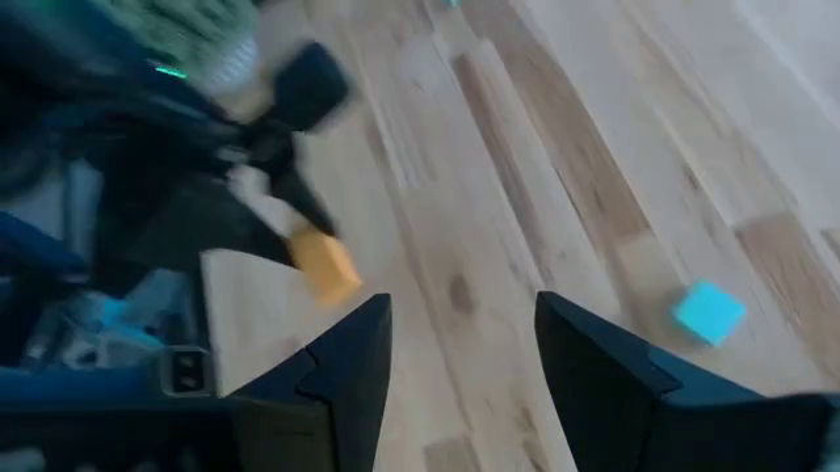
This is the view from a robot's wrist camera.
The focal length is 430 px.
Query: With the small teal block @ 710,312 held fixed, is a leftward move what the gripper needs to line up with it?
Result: No.
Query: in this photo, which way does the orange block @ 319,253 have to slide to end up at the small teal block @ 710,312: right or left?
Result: Right.
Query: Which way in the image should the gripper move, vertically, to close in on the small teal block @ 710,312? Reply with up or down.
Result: Down.
